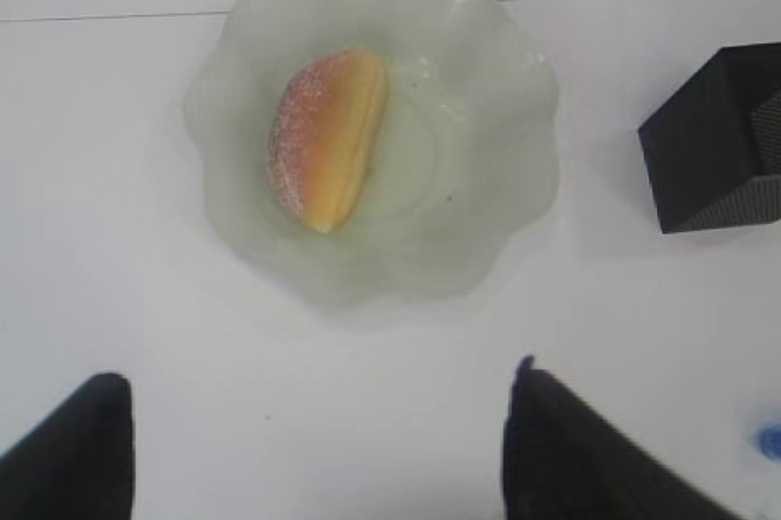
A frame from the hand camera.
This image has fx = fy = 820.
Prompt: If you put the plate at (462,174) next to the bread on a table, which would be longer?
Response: The plate

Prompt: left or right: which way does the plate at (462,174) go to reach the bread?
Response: Left

